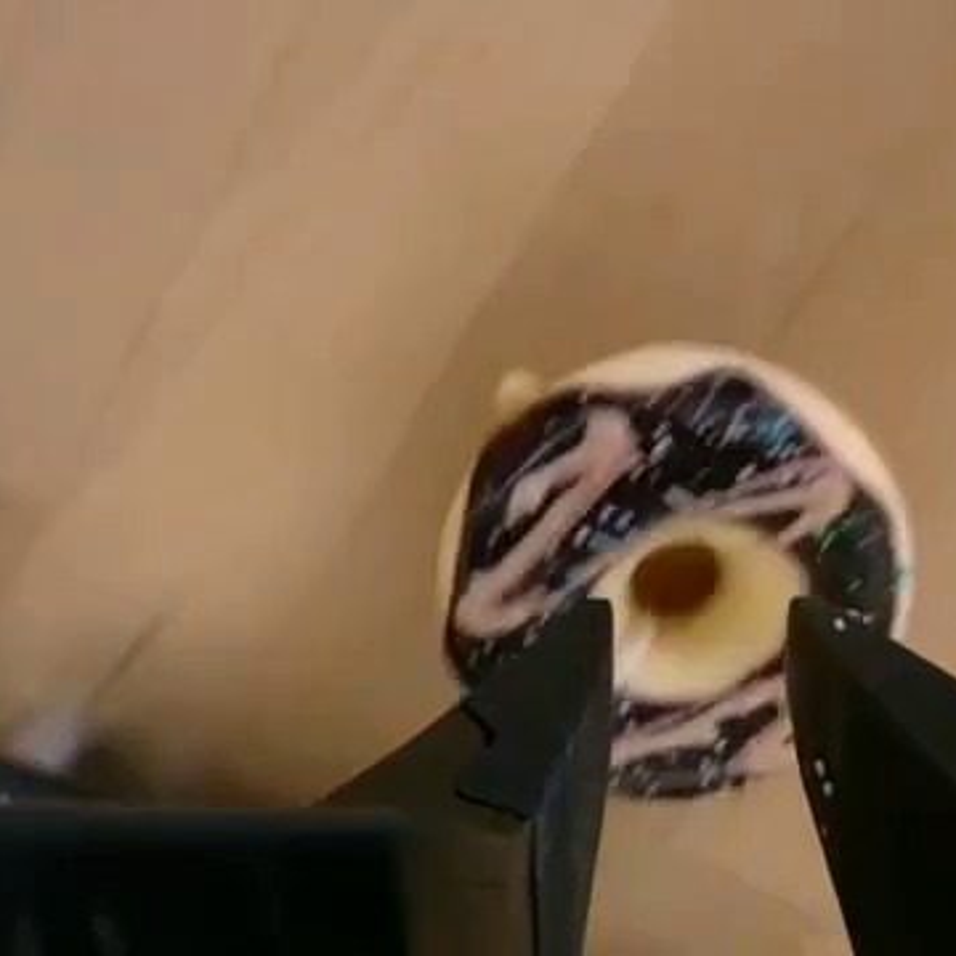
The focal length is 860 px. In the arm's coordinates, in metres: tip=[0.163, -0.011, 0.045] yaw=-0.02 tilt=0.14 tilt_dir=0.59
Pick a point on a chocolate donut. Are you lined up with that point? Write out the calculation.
Chocolate donut: pixel (673, 564)
Going straight down, the gripper lands at: (643, 569)
Error right in the picture ≈ 0.007 m
Error up in the picture ≈ -0.004 m
Picture right, in the arm's axes = (cos(yaw), sin(yaw)) = (cos(-0.02), sin(-0.02)) = (1.000, -0.020)
Picture up, in the arm's axes = (-sin(yaw), cos(yaw)) = (0.020, 1.000)
Move = error right × picture right + error up × picture up = 0.007 × (1.000, -0.020) + (-0.004) × (0.020, 1.000) = (0.007, -0.004) m
Target = tip + move = (0.163, -0.011) + (0.007, -0.004) = (0.170, -0.015) m
Distance to move = √(0.007² + (-0.004)²) = 0.008 m
Lined up (within 0.02 m)? 0.008 < 0.02, so yes
